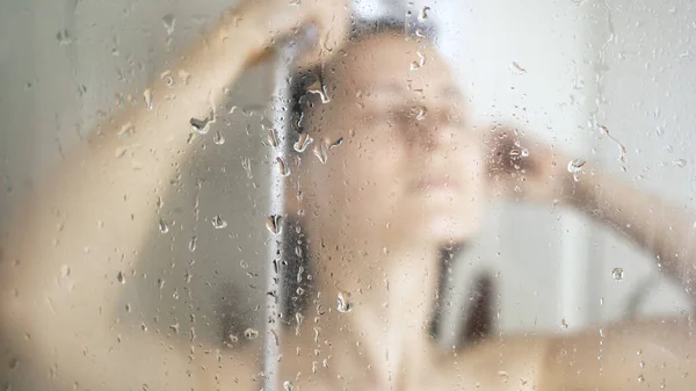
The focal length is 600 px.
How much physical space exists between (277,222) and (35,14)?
0.26 meters

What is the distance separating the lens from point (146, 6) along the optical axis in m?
0.47

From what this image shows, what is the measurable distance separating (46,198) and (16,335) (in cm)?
11

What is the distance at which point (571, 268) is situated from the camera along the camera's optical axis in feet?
1.60

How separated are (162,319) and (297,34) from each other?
0.25 m

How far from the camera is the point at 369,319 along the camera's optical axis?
464 mm

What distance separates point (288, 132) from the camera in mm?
465

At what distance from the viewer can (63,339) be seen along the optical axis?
0.46m

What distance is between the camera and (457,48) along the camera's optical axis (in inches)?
18.7

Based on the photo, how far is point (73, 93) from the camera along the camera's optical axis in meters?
0.47

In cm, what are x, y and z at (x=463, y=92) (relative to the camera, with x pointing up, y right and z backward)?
(8, 9, -48)

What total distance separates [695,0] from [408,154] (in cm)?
30

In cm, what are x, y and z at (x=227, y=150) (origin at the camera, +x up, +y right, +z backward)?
(4, -9, -46)

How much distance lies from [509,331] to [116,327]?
308mm

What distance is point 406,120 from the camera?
0.48m

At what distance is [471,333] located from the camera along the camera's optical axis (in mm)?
475

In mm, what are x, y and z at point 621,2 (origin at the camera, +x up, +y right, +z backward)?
(164, 233, -509)

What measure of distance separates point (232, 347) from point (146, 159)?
0.52 ft
